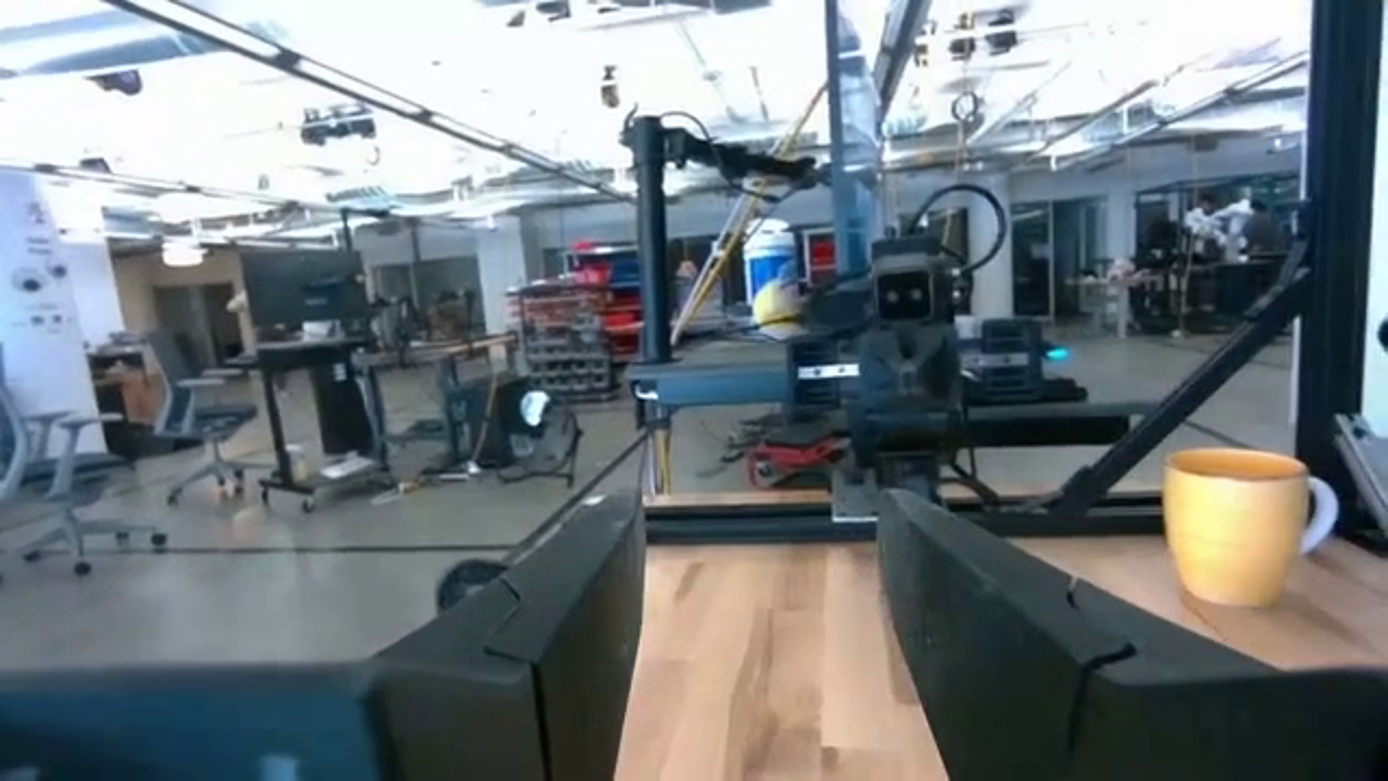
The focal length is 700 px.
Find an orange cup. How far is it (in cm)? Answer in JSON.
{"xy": [1237, 491], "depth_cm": 49.2}
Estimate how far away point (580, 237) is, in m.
5.033
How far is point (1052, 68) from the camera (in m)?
4.436
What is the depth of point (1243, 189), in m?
4.562
